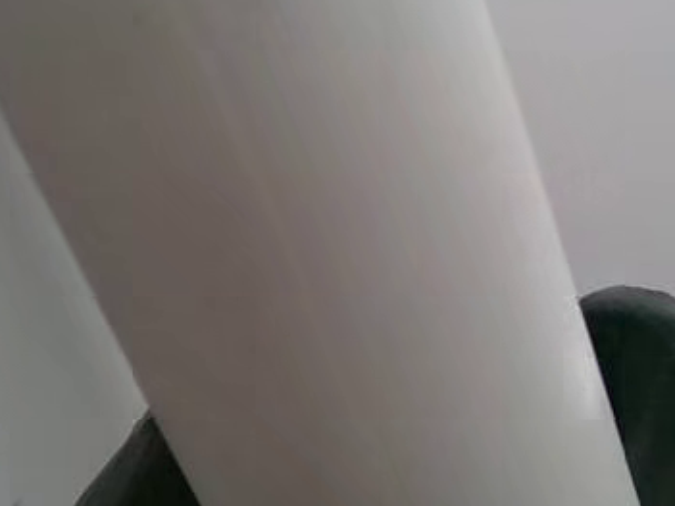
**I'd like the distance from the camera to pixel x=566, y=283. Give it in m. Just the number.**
0.063

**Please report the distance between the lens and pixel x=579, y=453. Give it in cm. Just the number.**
5.9

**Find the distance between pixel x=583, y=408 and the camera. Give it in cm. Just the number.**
6.0

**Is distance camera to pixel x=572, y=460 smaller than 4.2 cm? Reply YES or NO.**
NO.

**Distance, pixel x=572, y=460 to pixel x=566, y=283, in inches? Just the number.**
0.6

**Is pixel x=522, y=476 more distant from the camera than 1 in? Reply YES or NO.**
YES.

